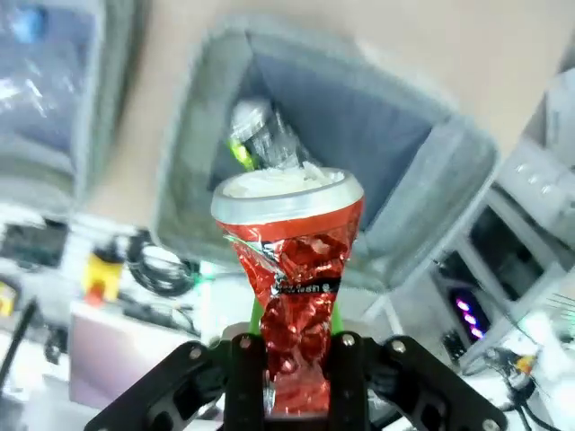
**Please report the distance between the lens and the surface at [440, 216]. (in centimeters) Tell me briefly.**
32.1 cm.

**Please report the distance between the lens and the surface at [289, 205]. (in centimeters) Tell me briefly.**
10.6 cm.

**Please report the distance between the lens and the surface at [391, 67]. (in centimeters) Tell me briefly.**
28.6 cm.

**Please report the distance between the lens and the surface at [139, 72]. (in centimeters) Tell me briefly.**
26.5 cm.

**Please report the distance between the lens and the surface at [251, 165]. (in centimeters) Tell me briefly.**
27.5 cm.

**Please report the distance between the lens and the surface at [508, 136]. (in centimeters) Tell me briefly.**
34.0 cm.

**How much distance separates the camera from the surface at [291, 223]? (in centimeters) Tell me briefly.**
Approximately 10.7 cm.

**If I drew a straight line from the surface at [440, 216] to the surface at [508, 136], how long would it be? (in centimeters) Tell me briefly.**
Around 16.0 cm.

